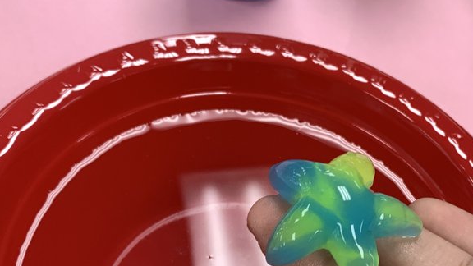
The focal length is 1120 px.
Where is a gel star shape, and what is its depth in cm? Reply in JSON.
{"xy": [337, 217], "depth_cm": 28.5}
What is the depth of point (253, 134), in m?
0.364
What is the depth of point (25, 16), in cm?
38.2
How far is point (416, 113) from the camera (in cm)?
35.0
